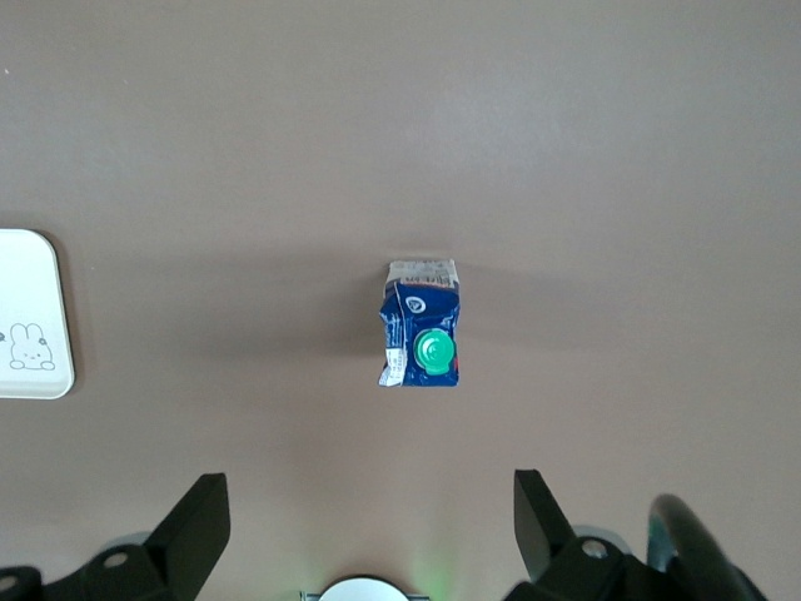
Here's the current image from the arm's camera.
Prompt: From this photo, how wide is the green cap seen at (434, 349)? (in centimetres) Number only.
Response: 3.2

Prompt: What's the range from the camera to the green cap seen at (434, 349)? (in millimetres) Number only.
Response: 388

